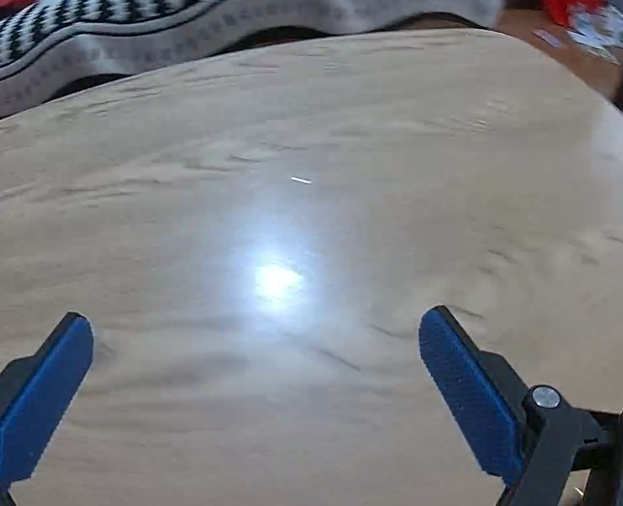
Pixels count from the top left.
The spot at 202,379 sits 224 millimetres from the camera.
The estimated depth of the spot at 118,360 from the camera is 229 millimetres.
The depth of the spot at 399,79 is 401 millimetres.
